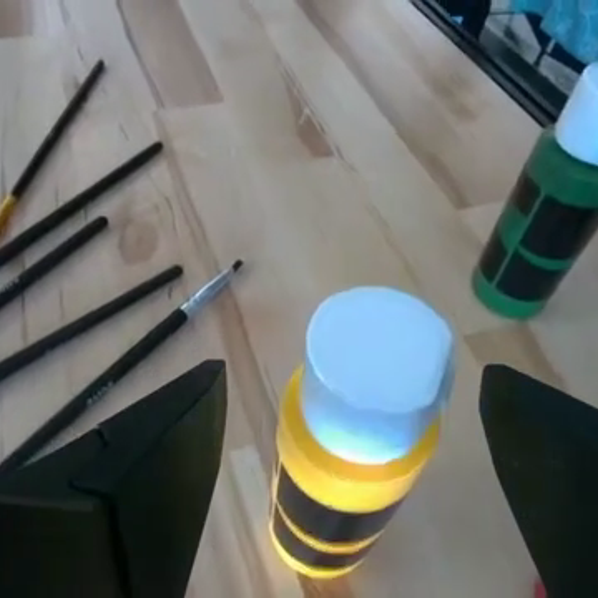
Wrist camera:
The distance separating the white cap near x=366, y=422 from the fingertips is 2 cm.
